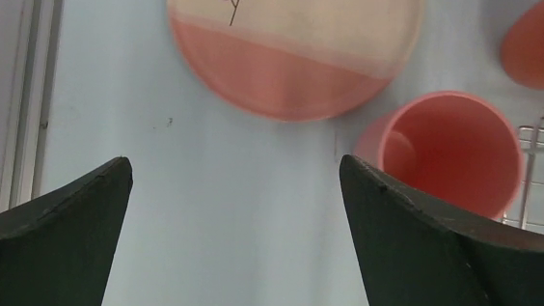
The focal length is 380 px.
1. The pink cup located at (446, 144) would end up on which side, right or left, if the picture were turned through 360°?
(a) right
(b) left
(a)
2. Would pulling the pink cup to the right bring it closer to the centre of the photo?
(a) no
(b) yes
(a)
